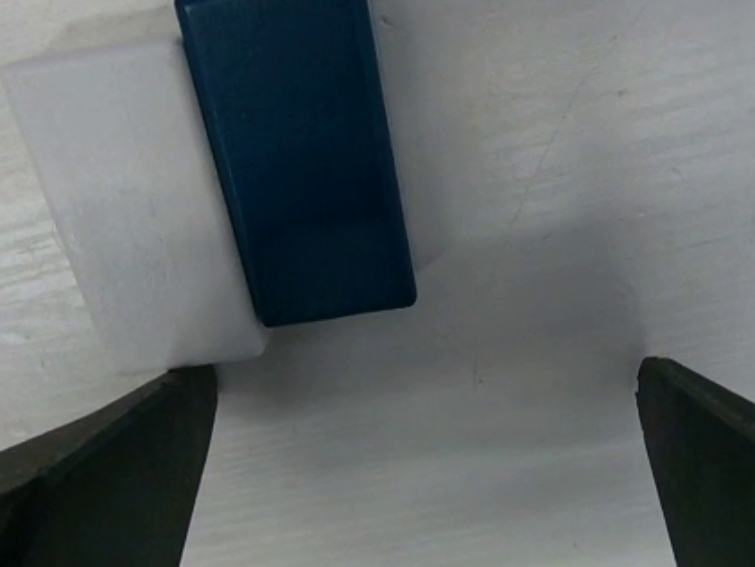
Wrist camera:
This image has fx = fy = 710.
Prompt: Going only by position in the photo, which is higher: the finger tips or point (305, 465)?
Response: the finger tips

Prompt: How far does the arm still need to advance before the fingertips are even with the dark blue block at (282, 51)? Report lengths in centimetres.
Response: 1.6 cm

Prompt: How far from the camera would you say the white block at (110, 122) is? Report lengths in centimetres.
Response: 11.4 cm

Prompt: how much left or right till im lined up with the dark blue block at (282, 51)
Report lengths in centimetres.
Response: left: 2.3 cm

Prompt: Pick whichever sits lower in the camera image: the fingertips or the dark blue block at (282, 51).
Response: the fingertips

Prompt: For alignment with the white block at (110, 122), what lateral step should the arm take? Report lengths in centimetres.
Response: left: 5.2 cm

